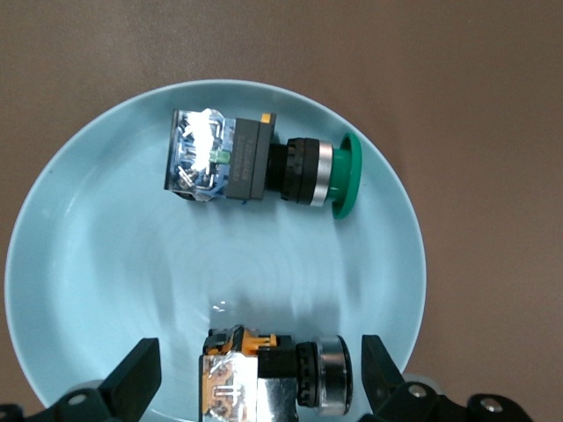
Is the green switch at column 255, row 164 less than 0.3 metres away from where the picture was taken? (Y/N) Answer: Y
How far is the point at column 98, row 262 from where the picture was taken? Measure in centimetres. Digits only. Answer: 16.0
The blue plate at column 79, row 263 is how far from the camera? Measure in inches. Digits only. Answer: 6.3
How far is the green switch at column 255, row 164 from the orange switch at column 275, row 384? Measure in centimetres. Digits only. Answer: 9.6
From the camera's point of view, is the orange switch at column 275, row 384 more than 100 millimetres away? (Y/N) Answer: Y
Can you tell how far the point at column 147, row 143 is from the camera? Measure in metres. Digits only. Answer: 0.157
